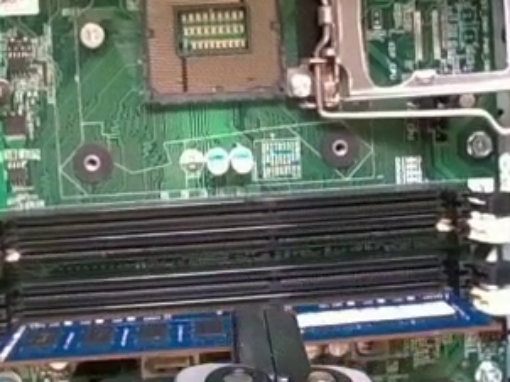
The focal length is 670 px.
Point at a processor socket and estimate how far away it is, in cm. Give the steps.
Pixel: (213, 26)
Opposite edges: (146, 35), (280, 29)
Span in the image = sqrt((280 - 146)^2 + (35 - 29)^2) = 134 px
Real span: about 4.0 cm
Distance = focal length * real span / span in the image = 670 * 4.0 / 134 = 20.0 cm
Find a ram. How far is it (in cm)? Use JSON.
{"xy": [129, 335], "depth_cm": 18.4}
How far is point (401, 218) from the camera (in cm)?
20.1
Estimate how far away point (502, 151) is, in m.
0.216
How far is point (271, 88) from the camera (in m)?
0.201
